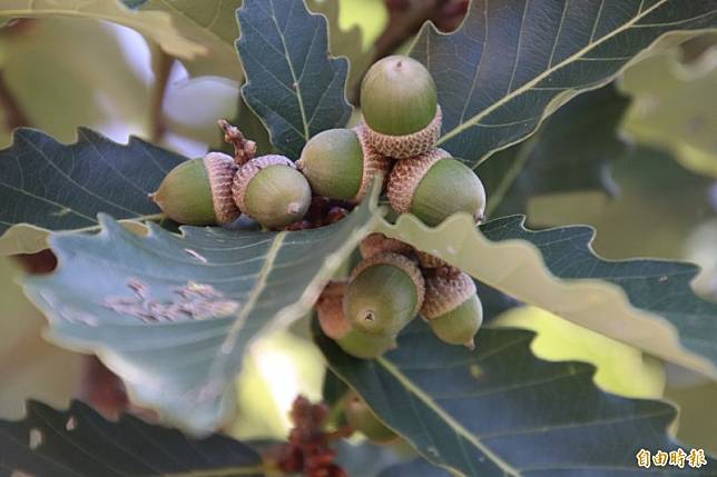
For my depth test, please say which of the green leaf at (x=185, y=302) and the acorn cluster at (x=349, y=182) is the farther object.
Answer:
The acorn cluster
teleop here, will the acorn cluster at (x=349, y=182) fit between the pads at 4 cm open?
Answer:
No
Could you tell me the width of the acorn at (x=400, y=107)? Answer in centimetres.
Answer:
1.6 cm
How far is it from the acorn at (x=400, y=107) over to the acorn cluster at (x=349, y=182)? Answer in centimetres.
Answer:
2.2 cm
